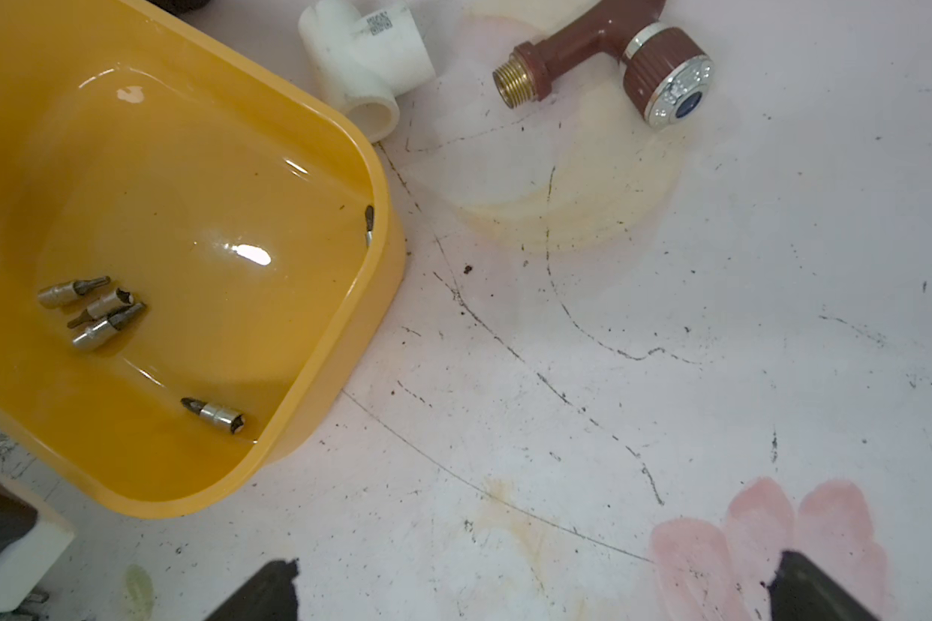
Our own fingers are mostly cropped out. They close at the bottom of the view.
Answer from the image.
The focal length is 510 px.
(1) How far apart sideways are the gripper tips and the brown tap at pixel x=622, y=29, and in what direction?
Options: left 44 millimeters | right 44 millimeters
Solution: right 44 millimeters
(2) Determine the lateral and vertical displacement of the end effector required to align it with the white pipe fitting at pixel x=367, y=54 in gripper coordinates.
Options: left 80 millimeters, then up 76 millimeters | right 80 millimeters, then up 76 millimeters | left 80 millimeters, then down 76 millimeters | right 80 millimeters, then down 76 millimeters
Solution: left 80 millimeters, then up 76 millimeters
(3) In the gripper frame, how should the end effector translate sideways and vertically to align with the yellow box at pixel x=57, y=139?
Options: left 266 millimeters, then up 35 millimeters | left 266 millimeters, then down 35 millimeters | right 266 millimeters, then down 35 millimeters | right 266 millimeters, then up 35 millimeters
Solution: left 266 millimeters, then up 35 millimeters
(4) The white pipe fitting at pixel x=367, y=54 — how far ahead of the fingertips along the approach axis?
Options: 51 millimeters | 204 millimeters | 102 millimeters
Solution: 204 millimeters
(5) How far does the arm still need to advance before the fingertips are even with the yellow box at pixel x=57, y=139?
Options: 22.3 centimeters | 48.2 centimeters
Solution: 22.3 centimeters
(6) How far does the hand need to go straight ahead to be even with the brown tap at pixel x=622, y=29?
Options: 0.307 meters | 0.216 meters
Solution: 0.216 meters
